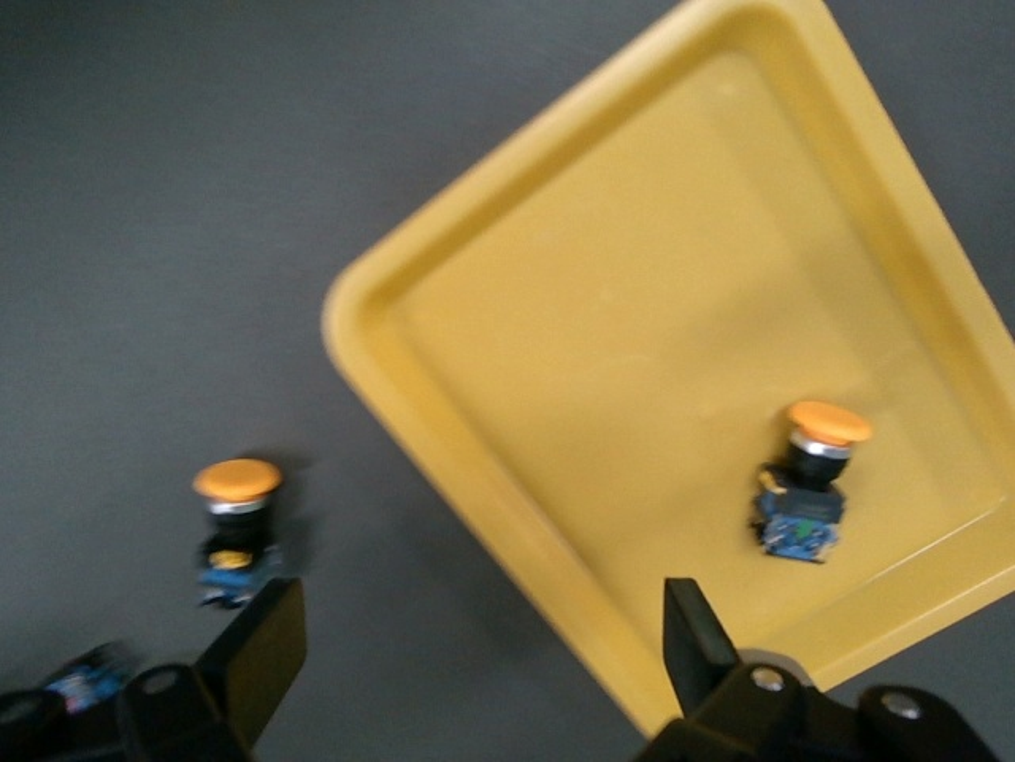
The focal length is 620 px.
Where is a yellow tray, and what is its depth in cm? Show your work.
Position in the image: (478, 478)
Edges: (503, 567), (944, 219)
Span in the image = sqrt((944 - 503)^2 + (567 - 219)^2) = 562 px
True span ≈ 26.5 cm
Distance from the camera = focal length * true span / span in the image = 620 * 26.5 / 562 = 29.2 cm
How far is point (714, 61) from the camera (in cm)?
28.1
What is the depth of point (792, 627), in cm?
35.7
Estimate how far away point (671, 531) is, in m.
0.35
